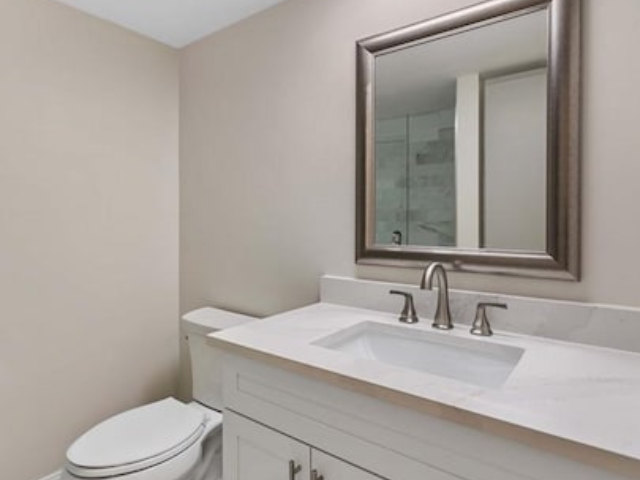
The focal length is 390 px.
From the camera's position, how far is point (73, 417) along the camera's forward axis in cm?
168

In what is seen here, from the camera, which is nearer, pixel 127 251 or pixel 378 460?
pixel 378 460

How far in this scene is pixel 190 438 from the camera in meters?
1.41

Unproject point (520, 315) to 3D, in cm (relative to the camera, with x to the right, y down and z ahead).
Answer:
(55, 20, 117)

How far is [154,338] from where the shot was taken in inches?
78.4

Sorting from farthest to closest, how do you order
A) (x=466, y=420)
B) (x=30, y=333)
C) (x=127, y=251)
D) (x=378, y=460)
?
(x=127, y=251)
(x=30, y=333)
(x=378, y=460)
(x=466, y=420)

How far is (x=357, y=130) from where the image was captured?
4.69 ft

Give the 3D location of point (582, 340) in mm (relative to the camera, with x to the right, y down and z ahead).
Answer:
(657, 250, 1100)

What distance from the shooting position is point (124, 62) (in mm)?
1776

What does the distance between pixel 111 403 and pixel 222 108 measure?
1.52 m

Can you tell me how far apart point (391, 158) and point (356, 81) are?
32 centimetres

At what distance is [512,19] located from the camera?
115cm

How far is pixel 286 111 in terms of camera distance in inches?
64.1

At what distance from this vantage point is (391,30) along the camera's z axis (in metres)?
1.35

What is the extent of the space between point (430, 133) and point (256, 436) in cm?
105

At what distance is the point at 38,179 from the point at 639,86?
201 centimetres

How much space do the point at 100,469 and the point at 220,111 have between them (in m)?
1.53

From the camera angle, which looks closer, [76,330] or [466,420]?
[466,420]

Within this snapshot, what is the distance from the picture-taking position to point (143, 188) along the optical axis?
1.90 meters

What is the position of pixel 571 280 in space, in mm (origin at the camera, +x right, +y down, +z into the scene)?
(653, 101, 1128)

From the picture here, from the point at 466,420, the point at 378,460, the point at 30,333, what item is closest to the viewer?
the point at 466,420

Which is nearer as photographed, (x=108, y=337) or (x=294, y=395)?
(x=294, y=395)

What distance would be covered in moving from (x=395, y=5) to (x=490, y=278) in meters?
0.96
